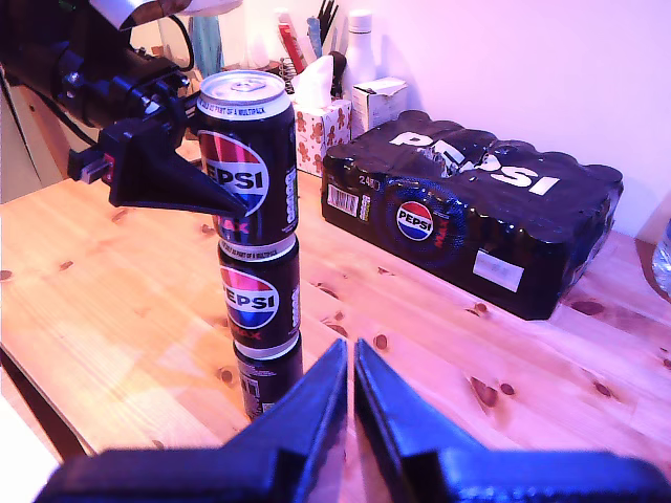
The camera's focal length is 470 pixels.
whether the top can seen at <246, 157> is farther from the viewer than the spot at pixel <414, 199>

no

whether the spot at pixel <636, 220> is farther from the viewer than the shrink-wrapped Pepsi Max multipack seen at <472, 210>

yes

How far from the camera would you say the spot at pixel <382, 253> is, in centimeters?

72.2 centimeters

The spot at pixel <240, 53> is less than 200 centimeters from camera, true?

yes

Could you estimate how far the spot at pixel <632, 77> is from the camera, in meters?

0.649 meters

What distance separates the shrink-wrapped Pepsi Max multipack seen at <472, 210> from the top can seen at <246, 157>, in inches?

14.8 inches

